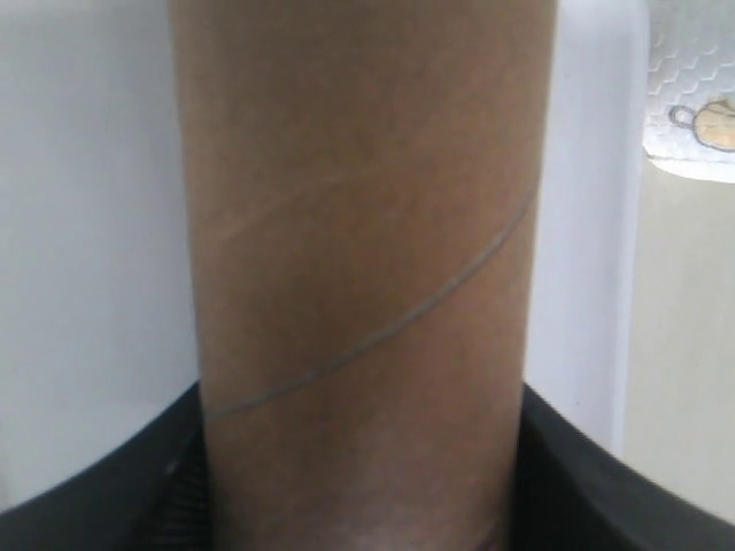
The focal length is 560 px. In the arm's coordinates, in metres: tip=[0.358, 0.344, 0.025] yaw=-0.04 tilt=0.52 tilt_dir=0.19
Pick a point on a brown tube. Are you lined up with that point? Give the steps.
Brown tube: at (363, 137)
Where the gripper would land: (306, 351)
Offset right in the picture ≈ -0.023 m (measured parallel to the ground, though from here the point appears right of the landing spot)
Offset up in the picture ≈ 0.057 m
Picture right, in the arm's axes = (cos(yaw), sin(yaw)) = (cos(-0.04), sin(-0.04)) = (0.999, -0.040)
Picture up, in the arm's axes = (-sin(yaw), cos(yaw)) = (0.040, 0.999)
Move = offset right × picture right + offset up × picture up = -0.023 × (0.999, -0.040) + 0.057 × (0.040, 0.999) = (-0.021, 0.058) m
Goal = tip + move = (0.358, 0.344) + (-0.021, 0.058) = (0.337, 0.402) m
Length of the move = √((-0.021)² + 0.058²) = 0.062 m
Lined up (within 0.02 m)? 0.062 ≥ 0.02, so no
